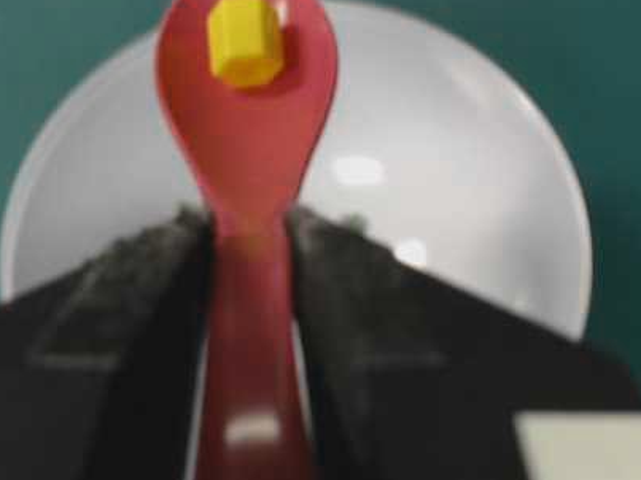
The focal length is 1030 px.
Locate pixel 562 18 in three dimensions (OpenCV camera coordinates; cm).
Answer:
(8.8, -8.1, 37.9)

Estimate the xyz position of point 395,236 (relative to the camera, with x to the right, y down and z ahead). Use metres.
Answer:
(0.023, -0.001, 0.326)

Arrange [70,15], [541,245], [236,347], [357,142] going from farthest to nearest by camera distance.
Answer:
[70,15], [357,142], [541,245], [236,347]

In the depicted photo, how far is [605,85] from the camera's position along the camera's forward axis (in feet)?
1.199

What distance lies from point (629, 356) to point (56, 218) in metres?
0.176

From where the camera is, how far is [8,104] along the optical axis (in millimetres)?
368

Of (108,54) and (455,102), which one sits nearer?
(455,102)

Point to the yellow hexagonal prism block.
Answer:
(244, 42)

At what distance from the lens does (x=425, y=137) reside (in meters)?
0.321

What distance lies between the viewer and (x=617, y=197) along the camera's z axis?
0.345 metres

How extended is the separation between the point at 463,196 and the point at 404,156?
25 mm

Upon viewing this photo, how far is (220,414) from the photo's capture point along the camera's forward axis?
0.476 ft

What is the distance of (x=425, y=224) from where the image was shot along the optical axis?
322 mm

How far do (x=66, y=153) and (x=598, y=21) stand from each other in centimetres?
20.2

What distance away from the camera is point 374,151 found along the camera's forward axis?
0.331 meters

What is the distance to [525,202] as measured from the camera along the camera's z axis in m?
0.290

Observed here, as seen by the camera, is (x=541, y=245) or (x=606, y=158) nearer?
(x=541, y=245)

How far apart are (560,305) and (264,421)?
0.136 meters
